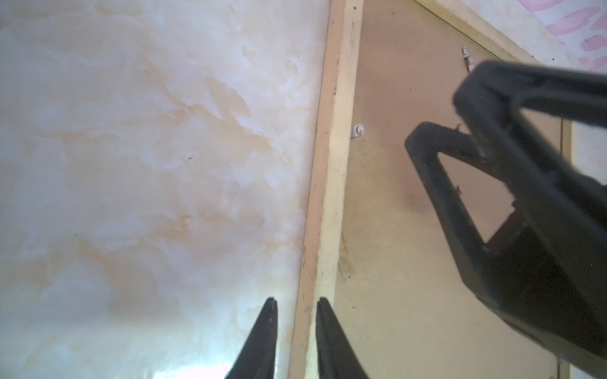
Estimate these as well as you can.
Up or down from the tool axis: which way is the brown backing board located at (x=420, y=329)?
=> Down
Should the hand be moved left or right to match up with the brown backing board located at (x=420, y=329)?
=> Right
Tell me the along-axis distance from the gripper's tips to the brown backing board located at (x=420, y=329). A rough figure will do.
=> 4 cm
